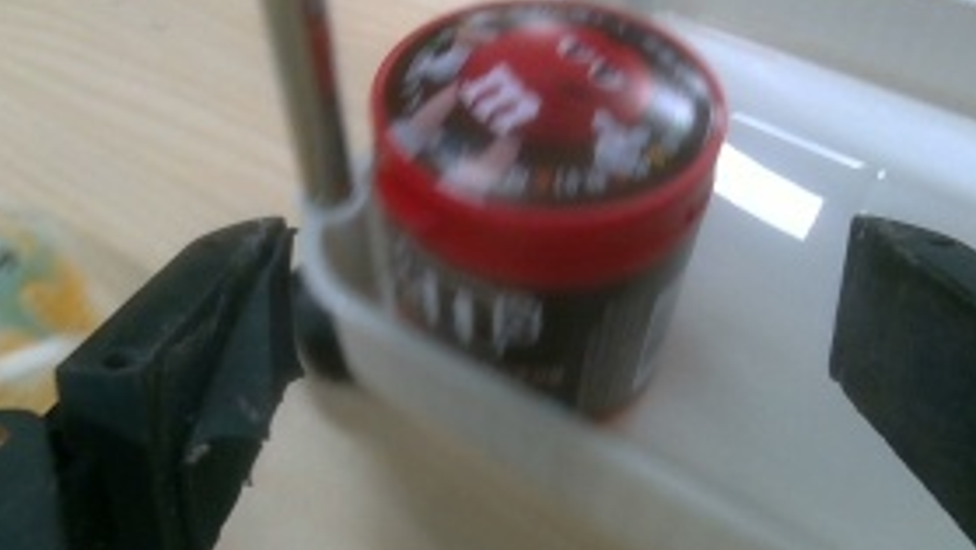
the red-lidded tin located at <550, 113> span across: 59 millimetres.
